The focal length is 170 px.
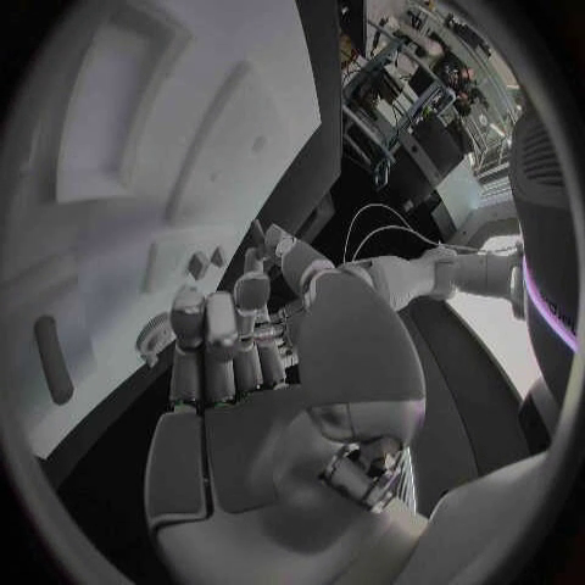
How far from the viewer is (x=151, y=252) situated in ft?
0.361

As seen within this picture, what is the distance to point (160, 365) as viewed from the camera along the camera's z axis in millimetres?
284

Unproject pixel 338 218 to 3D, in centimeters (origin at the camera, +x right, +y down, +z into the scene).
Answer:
(83.7, -96.7, 255.9)

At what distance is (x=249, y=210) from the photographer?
0.217 metres

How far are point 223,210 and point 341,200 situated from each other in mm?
2780

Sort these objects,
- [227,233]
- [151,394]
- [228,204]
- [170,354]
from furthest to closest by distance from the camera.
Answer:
[151,394] > [170,354] > [227,233] > [228,204]

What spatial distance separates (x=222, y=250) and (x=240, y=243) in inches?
2.81

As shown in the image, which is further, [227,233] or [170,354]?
[170,354]

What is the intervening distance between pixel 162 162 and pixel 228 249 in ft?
0.578

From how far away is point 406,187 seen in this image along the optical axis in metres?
0.840

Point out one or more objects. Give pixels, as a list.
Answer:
- board [159, 109]

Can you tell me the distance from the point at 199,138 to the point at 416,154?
116.2 centimetres

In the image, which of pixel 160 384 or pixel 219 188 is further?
pixel 160 384

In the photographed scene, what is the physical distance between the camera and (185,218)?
12.1 cm

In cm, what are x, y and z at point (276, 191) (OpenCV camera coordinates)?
(-2.0, -13.3, 25.6)

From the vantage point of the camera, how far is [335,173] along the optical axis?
50.6 centimetres

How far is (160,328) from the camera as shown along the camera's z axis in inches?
6.84

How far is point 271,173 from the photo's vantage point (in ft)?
0.629
